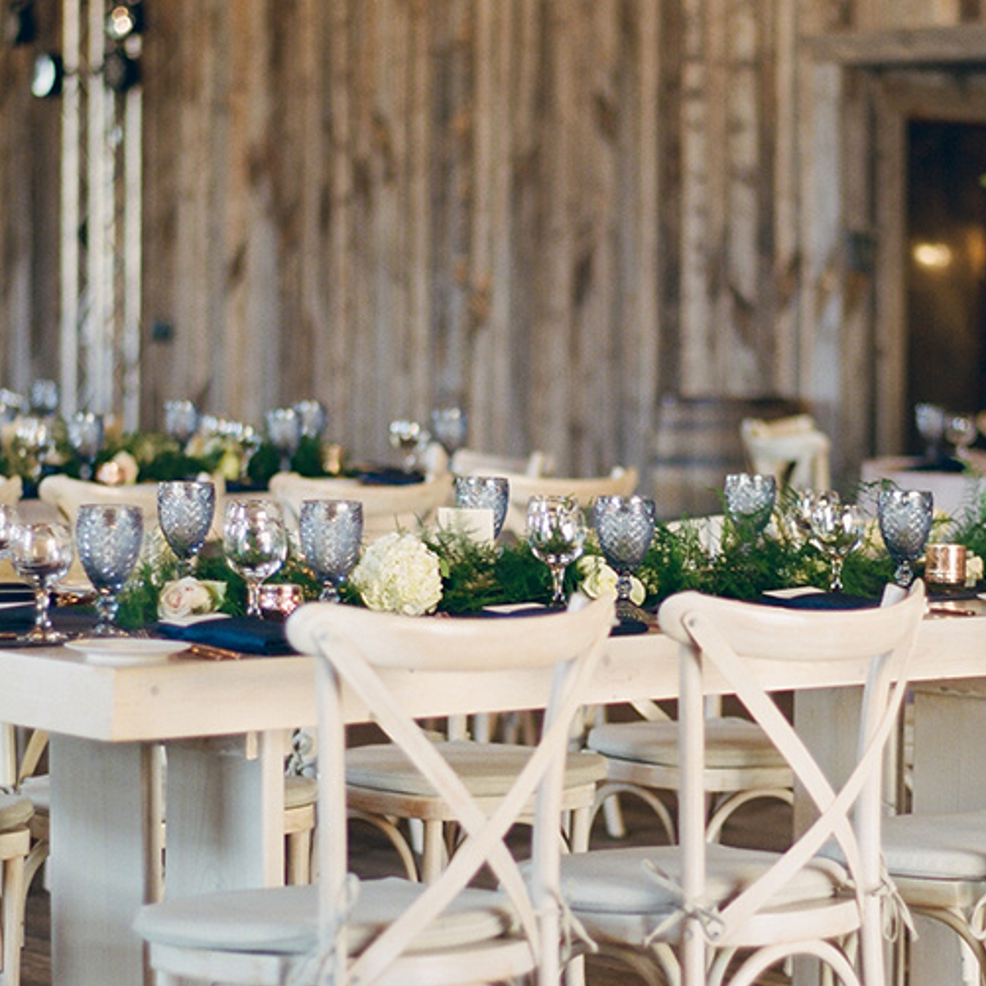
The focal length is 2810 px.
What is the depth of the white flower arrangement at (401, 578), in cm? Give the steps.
Opposite edges: (350, 577), (441, 577)
True size ≈ 12.8 cm
Size in pixels = 441 - 350 = 91 px
Distance from the camera = focal length · true size / size in pixels = 2810 · 12.8 / 91 = 395.3 cm
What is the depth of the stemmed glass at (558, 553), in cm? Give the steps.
Opposite edges: (557, 496), (557, 607)
True size ≈ 16.6 cm
Size in pixels = 607 - 496 = 111 px
Distance from the camera = focal length · true size / size in pixels = 2810 · 16.6 / 111 = 420.2 cm
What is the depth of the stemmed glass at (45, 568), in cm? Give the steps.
Opposite edges: (41, 522), (41, 644)
True size ≈ 17.3 cm
Size in pixels = 644 - 522 = 122 px
Distance from the camera = focal length · true size / size in pixels = 2810 · 17.3 / 122 = 398.5 cm
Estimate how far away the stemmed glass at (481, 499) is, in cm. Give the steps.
Opposite edges: (493, 475), (493, 541)
True size ≈ 10.6 cm
Size in pixels = 541 - 475 = 66 px
Distance from the camera = focal length · true size / size in pixels = 2810 · 10.6 / 66 = 451.3 cm
